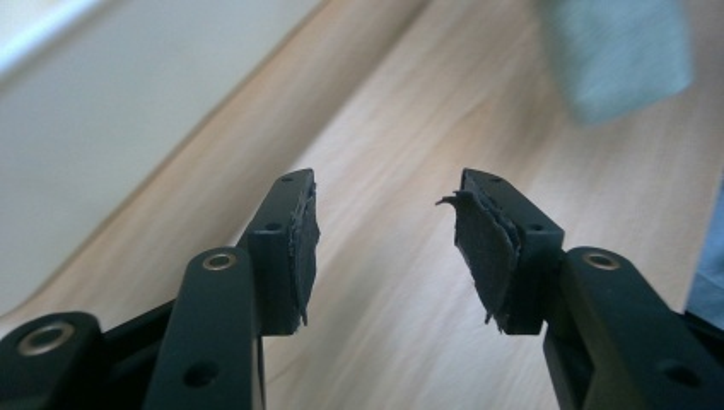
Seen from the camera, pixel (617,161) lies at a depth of 18.2 cm.
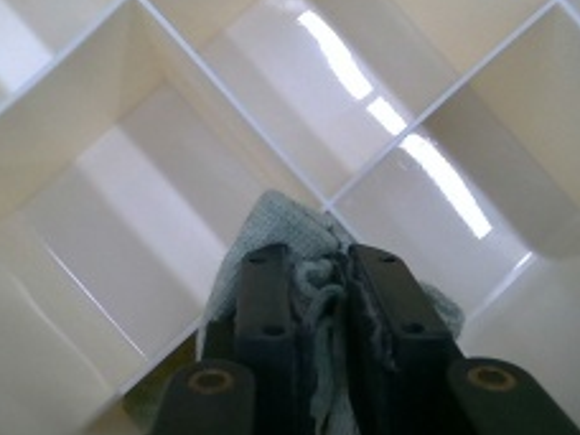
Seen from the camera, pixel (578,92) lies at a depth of 13.0 cm.
